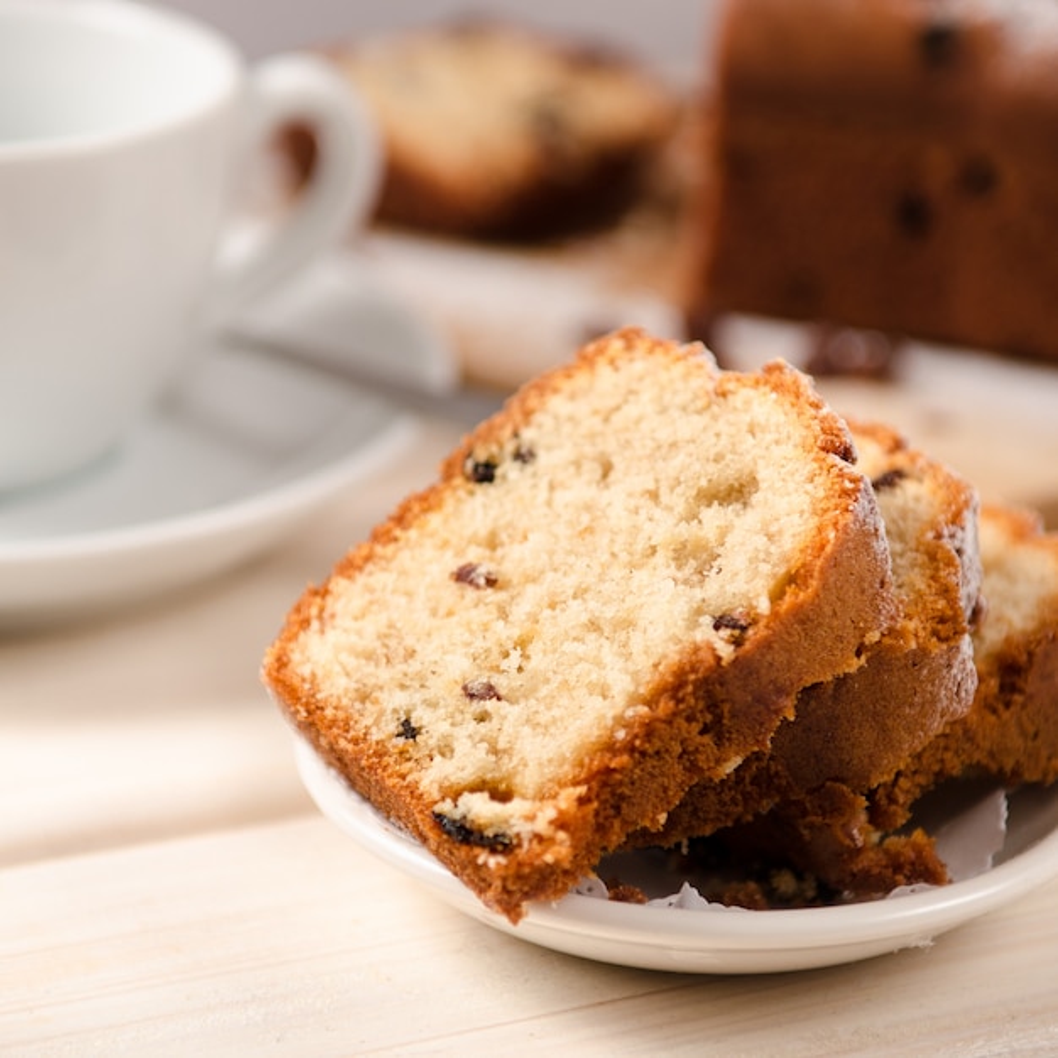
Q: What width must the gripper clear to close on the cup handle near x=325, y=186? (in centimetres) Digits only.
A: 2.4
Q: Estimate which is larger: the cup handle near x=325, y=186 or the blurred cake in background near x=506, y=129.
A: blurred cake in background
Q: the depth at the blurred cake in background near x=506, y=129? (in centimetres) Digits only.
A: 56.2
